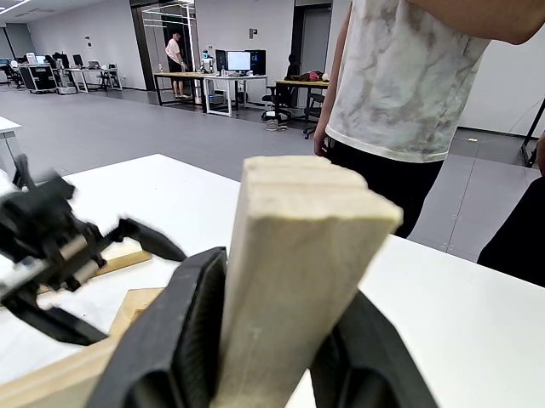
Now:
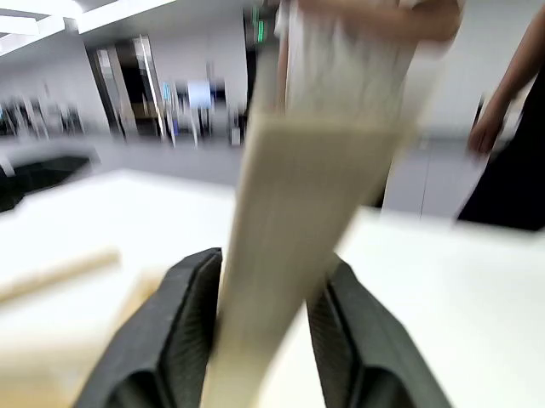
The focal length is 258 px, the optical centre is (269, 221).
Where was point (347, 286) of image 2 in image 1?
on the gripper
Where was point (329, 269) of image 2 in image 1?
on the gripper
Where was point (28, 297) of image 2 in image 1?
hidden
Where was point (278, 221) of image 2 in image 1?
moved
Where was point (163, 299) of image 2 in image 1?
on the gripper
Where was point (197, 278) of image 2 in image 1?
on the gripper
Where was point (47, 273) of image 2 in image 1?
hidden
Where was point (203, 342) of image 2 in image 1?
on the gripper
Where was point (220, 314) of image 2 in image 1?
on the gripper
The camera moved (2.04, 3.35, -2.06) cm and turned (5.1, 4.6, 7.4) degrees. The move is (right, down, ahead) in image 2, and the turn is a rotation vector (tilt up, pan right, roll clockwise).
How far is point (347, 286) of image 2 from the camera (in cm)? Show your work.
Match in image 1: it moves with the camera, so can't triangulate
Depth ≈ 6.8 cm
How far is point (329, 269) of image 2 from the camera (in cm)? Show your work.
Match in image 1: it moves with the camera, so can't triangulate
Depth ≈ 6.6 cm
